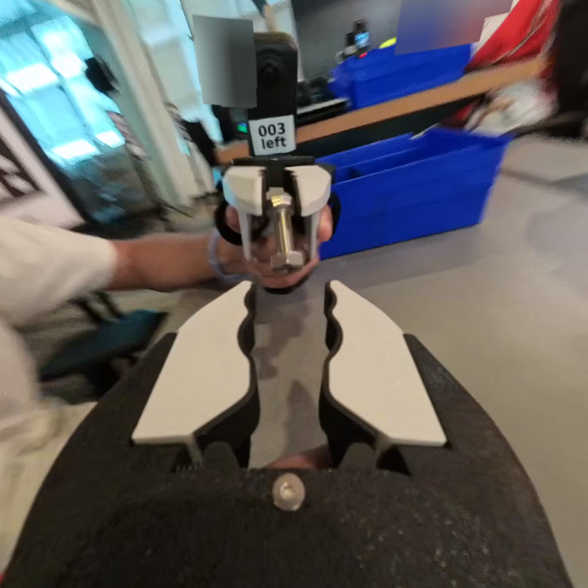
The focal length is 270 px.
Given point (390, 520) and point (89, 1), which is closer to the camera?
point (390, 520)

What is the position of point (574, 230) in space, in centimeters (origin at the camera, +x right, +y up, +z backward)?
(32.7, 7.3, -32.2)

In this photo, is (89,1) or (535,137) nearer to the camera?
(535,137)

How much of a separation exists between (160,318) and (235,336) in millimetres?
395

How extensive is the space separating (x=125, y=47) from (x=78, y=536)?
18.629 ft

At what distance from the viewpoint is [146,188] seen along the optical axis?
3992mm

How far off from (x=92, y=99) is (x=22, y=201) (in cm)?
478.7

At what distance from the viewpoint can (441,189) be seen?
0.344 metres

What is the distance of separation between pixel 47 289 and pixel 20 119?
0.396m

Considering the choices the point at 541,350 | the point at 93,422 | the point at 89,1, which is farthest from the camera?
the point at 89,1

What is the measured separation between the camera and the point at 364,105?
0.710 meters

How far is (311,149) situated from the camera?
700mm

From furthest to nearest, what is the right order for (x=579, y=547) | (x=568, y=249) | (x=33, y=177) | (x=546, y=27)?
(x=546, y=27) → (x=33, y=177) → (x=568, y=249) → (x=579, y=547)

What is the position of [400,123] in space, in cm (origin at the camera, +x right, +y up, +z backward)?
(25.9, 41.3, -68.2)

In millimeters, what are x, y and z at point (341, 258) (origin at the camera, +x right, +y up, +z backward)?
(68, 49, -392)

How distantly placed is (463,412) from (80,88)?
5548 millimetres

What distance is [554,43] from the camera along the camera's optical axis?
1124 millimetres

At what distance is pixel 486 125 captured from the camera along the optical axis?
3.459ft

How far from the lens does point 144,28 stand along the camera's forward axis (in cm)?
396.7

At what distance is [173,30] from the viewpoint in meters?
3.992

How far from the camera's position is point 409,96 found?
2.053 feet

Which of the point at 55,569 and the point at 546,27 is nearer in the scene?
the point at 55,569

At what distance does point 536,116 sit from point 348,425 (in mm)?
1465
